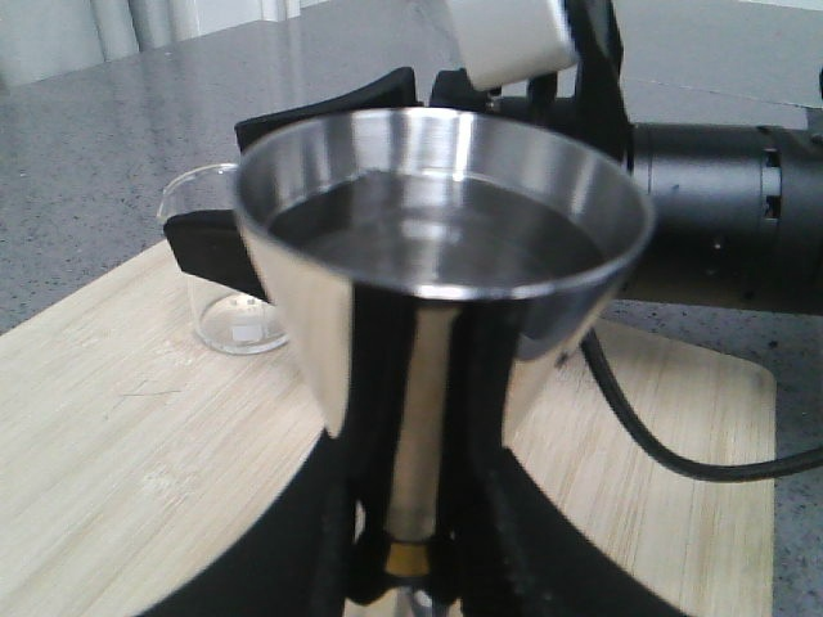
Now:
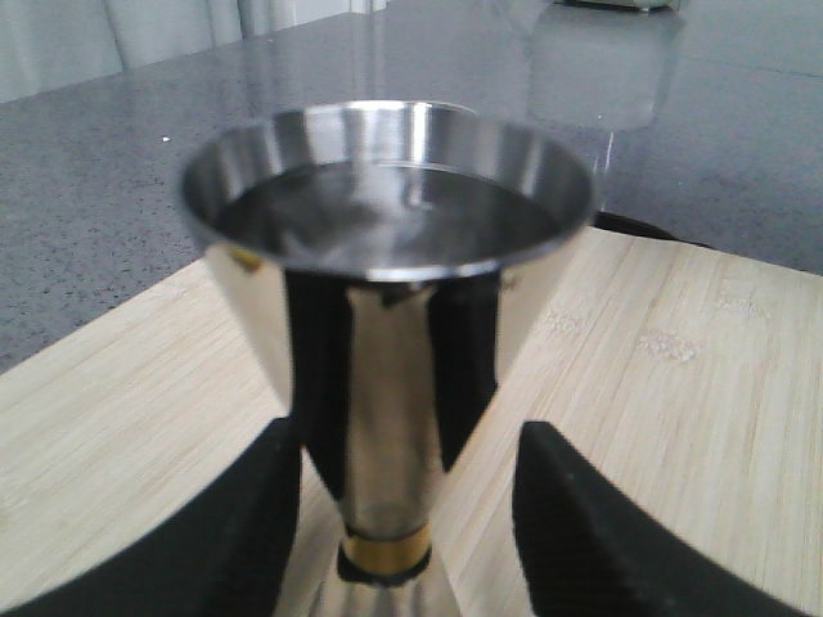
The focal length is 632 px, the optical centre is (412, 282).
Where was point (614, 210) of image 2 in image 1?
hidden
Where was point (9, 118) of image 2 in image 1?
out of view
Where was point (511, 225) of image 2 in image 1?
moved
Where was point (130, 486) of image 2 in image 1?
out of view
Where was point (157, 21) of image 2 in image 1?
[39, 36]
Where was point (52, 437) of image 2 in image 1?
out of view
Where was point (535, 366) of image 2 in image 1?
hidden
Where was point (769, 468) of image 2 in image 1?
hidden
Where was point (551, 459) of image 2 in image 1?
on the gripper
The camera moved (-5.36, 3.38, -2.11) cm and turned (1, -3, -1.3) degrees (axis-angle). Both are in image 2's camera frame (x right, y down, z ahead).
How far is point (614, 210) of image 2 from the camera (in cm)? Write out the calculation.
In image 1: hidden, so can't triangulate
Depth by eye ≈ 37.1 cm
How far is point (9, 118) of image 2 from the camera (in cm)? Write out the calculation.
In image 1: out of view, so can't triangulate
Depth by eye ≈ 47.3 cm
